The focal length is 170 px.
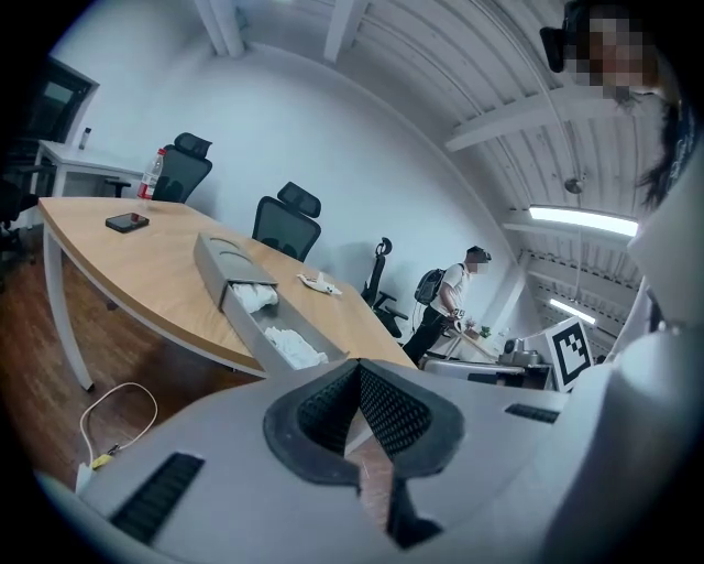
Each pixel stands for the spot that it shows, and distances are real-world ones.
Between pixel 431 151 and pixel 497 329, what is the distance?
3636mm

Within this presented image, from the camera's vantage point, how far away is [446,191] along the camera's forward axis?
1963 mm

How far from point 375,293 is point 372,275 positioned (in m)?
0.26

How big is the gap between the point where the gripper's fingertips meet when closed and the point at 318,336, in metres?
0.20

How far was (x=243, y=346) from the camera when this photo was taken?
223mm

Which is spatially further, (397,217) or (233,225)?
(397,217)

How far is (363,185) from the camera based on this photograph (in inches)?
66.96

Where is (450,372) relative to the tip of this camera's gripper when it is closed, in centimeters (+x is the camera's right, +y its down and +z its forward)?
(9.2, 4.2, 3.5)

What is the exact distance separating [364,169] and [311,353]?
1956 mm

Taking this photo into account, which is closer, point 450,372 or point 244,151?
point 450,372

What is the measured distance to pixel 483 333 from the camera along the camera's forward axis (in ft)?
7.62

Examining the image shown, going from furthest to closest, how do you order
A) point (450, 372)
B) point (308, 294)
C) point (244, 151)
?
point (244, 151)
point (308, 294)
point (450, 372)

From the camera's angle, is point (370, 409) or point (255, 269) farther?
point (255, 269)

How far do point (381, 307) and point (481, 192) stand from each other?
232.3 cm

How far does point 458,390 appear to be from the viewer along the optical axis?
0.207 ft

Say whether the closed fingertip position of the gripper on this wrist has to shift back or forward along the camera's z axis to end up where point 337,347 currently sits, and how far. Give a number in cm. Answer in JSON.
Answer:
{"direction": "forward", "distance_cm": 16.4}

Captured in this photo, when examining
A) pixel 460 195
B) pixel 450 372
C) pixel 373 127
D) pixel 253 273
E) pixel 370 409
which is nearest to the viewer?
pixel 370 409

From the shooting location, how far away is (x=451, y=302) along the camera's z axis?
4.552 feet

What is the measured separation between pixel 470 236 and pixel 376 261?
5.897 feet

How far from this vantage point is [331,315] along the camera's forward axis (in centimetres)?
52.0

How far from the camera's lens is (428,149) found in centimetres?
173.3

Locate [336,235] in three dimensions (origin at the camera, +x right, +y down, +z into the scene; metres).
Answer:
(-0.196, -0.502, 1.789)

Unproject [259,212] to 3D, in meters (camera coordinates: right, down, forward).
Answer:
(-0.656, -0.476, 1.013)

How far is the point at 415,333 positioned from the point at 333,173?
6.254 feet

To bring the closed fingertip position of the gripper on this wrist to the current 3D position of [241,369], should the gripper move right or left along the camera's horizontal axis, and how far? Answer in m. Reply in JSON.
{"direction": "left", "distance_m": 0.193}

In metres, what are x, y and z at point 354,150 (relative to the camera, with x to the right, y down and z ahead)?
(0.010, -1.434, 1.554)

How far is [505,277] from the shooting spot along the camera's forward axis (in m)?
2.81
